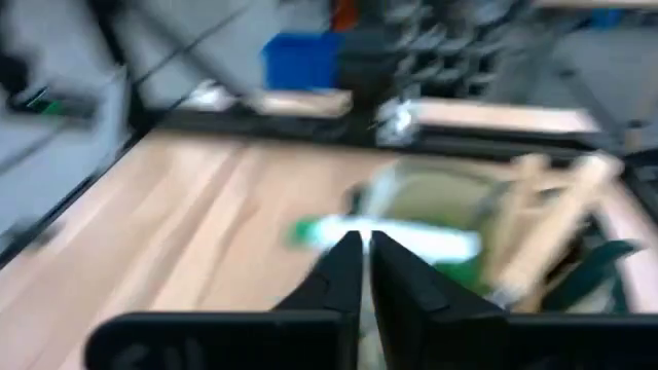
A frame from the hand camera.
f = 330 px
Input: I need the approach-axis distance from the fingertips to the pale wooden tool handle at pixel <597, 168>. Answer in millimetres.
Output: around 107 mm
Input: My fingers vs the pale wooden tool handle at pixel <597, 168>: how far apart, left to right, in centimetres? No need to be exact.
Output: 16 cm right
